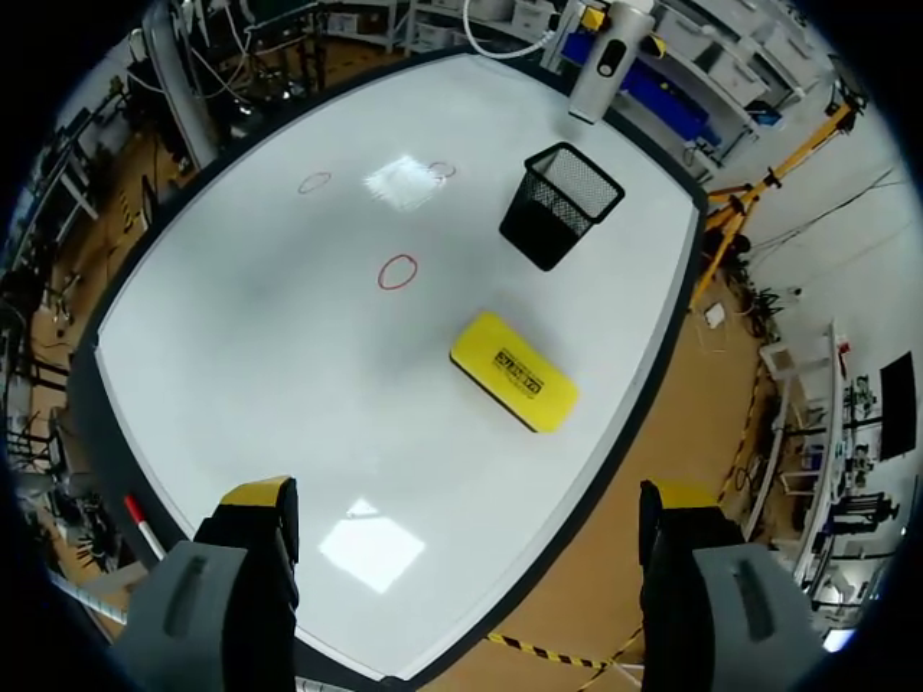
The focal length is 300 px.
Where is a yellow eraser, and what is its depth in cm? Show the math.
Position in the image: (495, 356)
Endpoints: (466, 331), (564, 418)
Size in the image = sqrt((564 - 466)**2 + (418 - 331)**2) = 131 px
Real size ~ 10.9 cm
Distance = focal length * real size / size in the image = 300 * 10.9 / 131 = 25.0 cm
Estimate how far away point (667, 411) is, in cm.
121.1
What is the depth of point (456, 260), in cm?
28.6
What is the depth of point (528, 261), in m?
0.302
